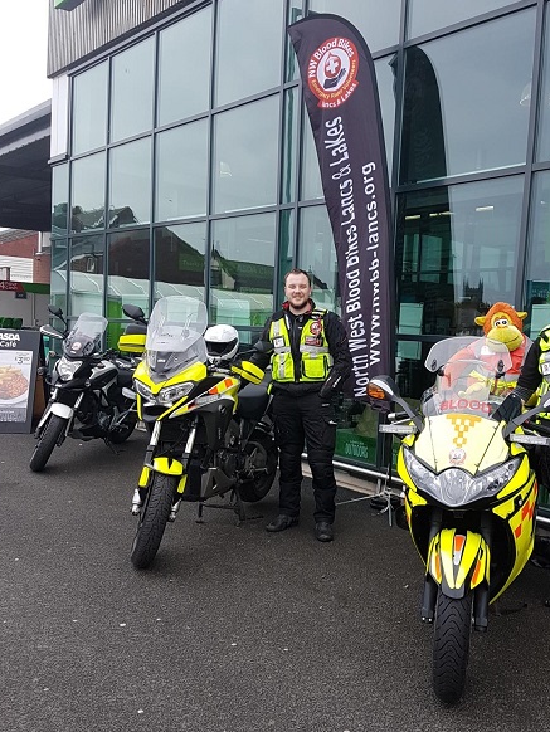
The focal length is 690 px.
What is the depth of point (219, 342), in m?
5.199
